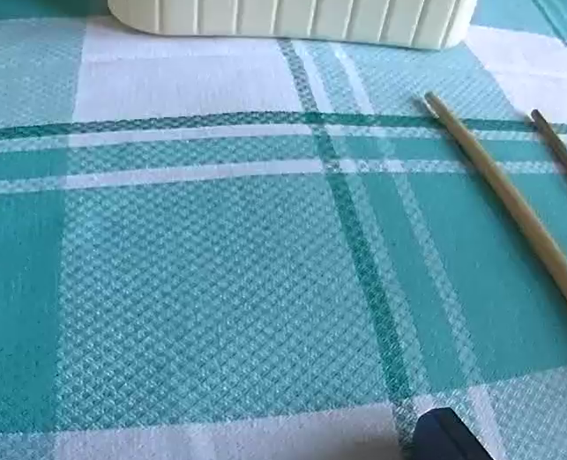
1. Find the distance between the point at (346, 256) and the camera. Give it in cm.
14.5 cm
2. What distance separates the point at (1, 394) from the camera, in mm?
105 mm
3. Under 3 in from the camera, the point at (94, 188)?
no
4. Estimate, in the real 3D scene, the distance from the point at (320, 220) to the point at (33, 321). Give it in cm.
8.0 cm
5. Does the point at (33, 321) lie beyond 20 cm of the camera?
no
